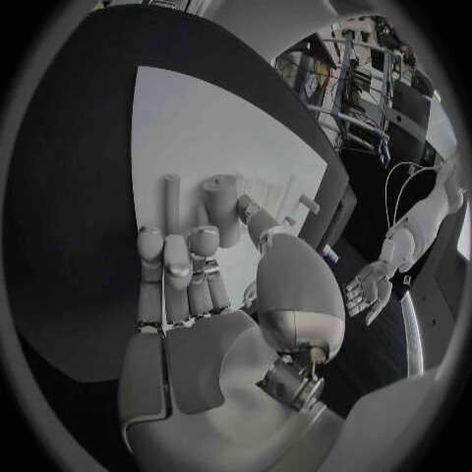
The true width of the grey cylinder located at [220, 192] is 2.9cm.
The camera sees the grey cylinder located at [220, 192] at a depth of 11.6cm.
